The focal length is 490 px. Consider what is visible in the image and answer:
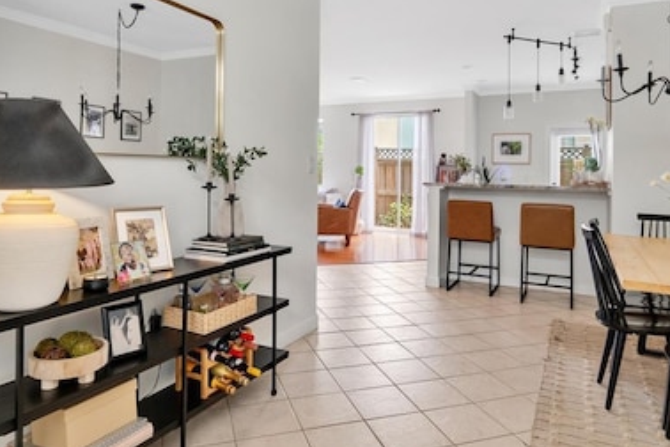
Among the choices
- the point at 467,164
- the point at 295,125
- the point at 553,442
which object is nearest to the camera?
the point at 553,442

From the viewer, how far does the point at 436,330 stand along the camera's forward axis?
3.89 m

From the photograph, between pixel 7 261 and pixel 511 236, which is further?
pixel 511 236

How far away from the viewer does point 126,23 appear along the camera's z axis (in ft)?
6.85

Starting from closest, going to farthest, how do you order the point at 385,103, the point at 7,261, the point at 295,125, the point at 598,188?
the point at 7,261 → the point at 295,125 → the point at 598,188 → the point at 385,103

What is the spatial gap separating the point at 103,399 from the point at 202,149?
4.05 ft

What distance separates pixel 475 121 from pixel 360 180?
249 cm

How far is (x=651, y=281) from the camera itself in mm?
2185

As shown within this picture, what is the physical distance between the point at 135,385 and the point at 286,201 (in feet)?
5.35

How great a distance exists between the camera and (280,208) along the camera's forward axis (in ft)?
10.8

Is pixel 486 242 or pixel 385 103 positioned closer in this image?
pixel 486 242

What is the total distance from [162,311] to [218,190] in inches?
27.5

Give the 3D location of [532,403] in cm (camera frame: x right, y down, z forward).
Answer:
(104, 93, 271)

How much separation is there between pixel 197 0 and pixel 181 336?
1673 mm

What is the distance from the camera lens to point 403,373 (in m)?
3.09

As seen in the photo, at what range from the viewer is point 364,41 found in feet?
18.6

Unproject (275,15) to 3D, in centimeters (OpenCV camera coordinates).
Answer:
(-39, -138, 310)

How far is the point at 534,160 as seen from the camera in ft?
29.1

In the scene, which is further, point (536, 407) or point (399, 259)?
point (399, 259)

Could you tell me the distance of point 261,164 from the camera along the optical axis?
120 inches

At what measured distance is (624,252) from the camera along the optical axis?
113 inches

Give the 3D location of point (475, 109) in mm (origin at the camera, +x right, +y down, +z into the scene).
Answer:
(2666, -2187, 9068)

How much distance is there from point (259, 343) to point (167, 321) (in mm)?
920
